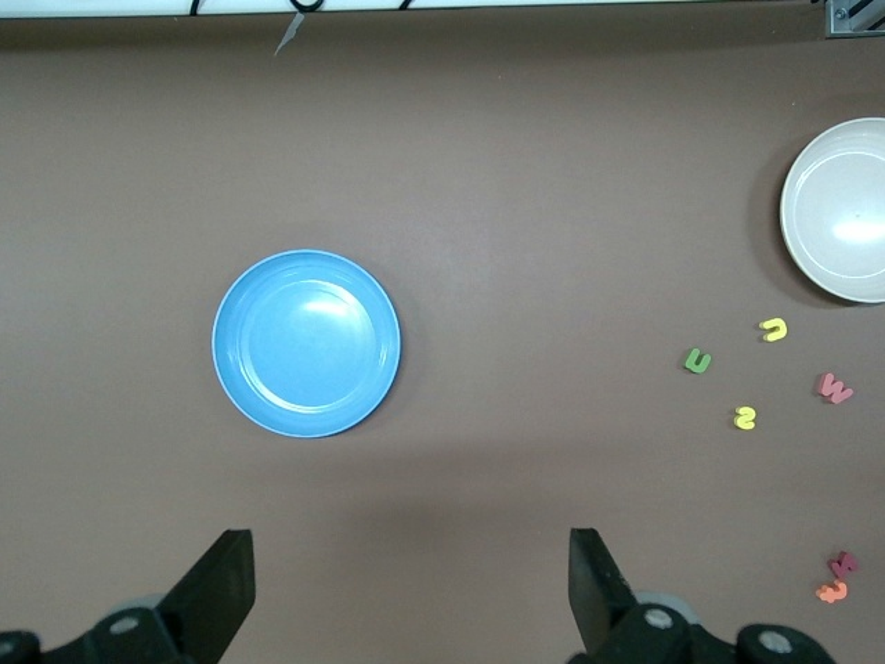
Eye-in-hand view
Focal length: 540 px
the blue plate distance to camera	22.7 inches
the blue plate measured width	7.7 inches
